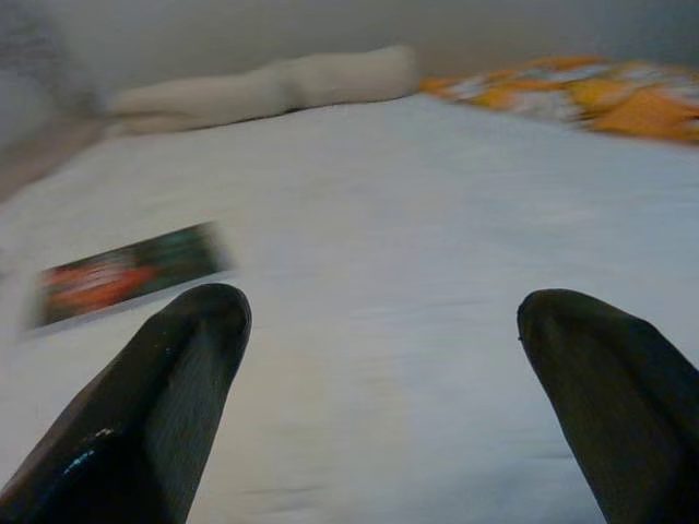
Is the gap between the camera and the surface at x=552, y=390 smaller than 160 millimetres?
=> yes
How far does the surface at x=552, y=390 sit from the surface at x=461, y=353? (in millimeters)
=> 291 millimetres
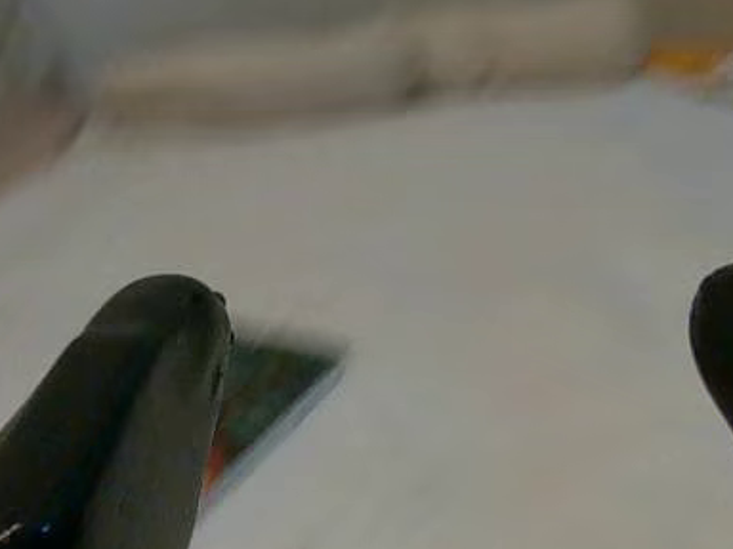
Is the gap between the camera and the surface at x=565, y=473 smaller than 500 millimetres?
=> yes
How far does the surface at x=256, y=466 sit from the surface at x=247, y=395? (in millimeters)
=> 67 millimetres
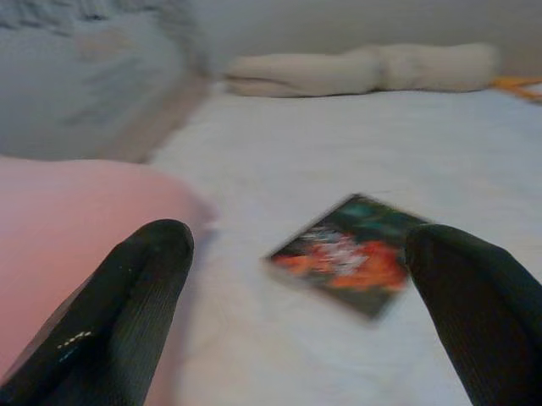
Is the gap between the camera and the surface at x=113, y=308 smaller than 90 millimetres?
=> yes
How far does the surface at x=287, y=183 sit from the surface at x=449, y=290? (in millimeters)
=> 511 millimetres
